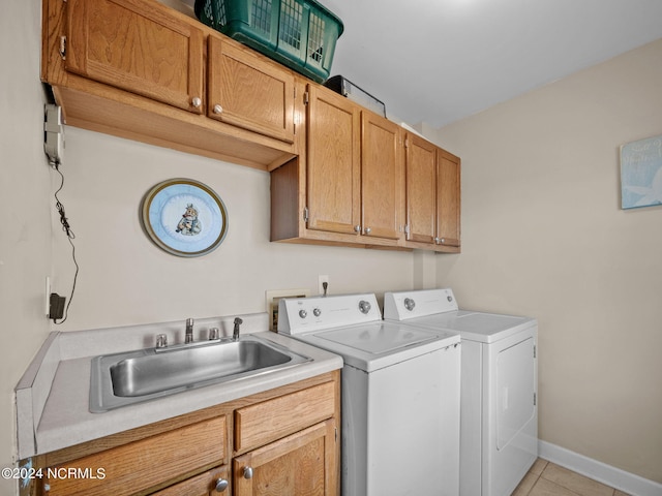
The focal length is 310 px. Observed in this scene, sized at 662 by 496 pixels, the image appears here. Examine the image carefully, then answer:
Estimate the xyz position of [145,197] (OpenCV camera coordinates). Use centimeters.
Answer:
(-85, -23, 142)

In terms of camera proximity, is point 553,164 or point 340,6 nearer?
point 340,6

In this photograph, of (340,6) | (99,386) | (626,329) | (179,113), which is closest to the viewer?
(99,386)

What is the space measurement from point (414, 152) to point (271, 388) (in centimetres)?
183

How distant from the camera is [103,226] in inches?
51.8

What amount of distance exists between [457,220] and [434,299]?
72 cm

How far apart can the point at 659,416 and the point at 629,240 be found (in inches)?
39.1

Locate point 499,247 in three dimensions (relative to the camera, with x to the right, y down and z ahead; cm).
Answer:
(131, 0, 242)

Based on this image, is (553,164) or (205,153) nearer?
(205,153)

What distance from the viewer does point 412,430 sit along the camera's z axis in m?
1.36

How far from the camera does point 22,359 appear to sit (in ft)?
2.46

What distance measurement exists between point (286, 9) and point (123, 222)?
1190 millimetres

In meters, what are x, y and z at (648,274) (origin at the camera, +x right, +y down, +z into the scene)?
(1.81, 0.15, 1.77)

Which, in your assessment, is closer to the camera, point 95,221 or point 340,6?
point 95,221

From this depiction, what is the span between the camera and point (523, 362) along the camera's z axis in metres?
1.96

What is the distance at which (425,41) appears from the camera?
1791 mm

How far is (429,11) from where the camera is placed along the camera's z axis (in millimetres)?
1577

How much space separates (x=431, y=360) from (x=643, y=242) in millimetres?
1479

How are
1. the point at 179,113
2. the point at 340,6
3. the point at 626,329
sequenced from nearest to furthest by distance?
the point at 179,113 < the point at 340,6 < the point at 626,329

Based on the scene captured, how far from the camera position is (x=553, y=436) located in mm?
2105

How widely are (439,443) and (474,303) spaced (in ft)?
4.33

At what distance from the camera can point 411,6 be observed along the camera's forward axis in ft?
5.08

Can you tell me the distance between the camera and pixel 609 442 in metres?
1.88
